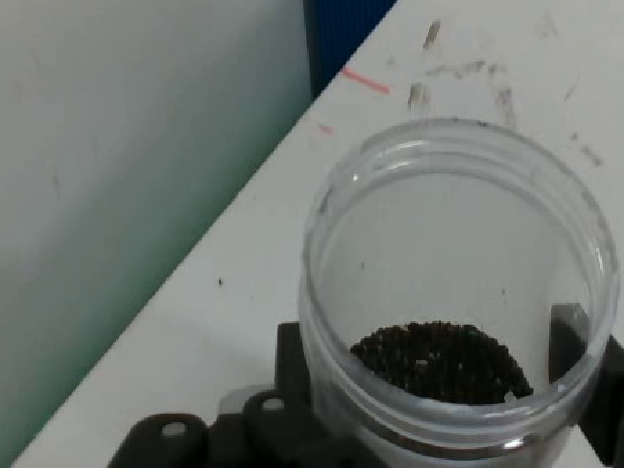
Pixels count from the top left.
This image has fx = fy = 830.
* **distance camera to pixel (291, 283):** 40.9cm.
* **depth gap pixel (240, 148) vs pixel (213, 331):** 31.0cm.
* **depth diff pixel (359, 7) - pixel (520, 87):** 20.9cm.
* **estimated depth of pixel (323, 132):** 46.1cm.
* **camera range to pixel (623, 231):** 41.4cm.
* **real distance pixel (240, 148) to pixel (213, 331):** 33.2cm.
